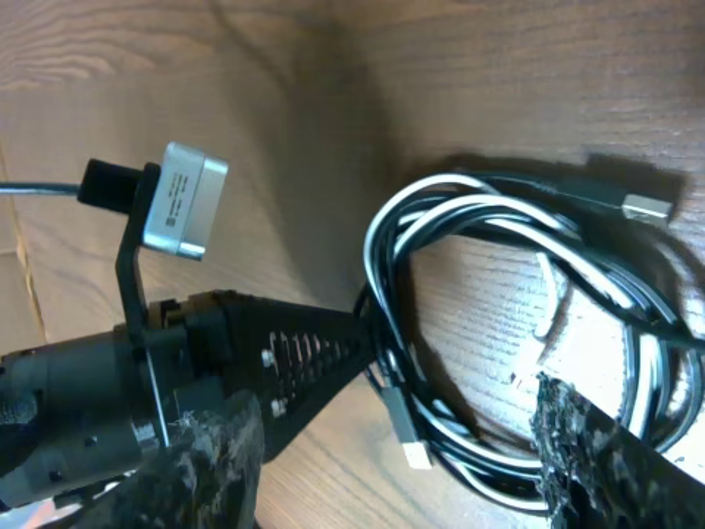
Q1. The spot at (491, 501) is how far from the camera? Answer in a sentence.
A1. It's roughly 8 inches from the lens.

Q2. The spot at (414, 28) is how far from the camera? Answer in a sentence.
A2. It's roughly 7 inches from the lens.

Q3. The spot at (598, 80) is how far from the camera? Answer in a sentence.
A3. It's roughly 6 inches from the lens.

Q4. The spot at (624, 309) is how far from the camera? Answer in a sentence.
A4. It's roughly 6 inches from the lens.

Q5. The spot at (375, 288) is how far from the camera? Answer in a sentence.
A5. It's roughly 9 inches from the lens.

